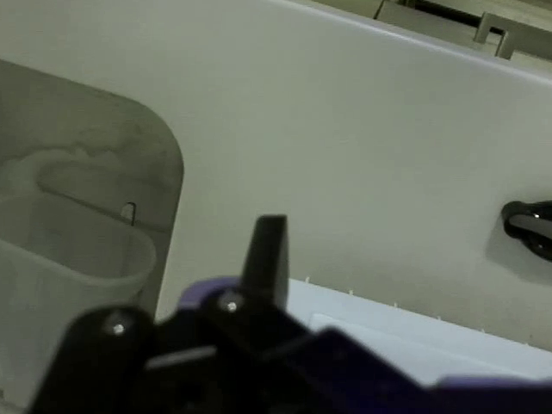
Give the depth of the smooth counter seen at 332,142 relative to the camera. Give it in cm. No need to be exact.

approx. 45 centimeters

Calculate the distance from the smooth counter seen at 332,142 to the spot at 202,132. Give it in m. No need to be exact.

approx. 0.10 meters

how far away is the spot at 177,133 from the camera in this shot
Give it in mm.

approx. 474 millimeters

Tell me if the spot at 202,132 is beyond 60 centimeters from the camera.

no

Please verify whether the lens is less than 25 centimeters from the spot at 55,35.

no

